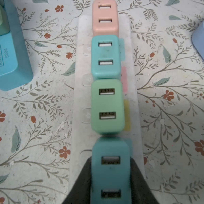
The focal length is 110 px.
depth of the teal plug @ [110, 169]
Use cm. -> 7.5 cm, roughly.
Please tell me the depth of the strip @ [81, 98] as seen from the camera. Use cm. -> Its depth is about 14.0 cm.
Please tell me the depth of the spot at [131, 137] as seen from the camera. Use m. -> Looks like 0.124 m.
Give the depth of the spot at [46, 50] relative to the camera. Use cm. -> It's 19.7 cm away.
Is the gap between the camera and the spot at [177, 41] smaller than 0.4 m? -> yes
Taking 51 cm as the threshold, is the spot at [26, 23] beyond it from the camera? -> no
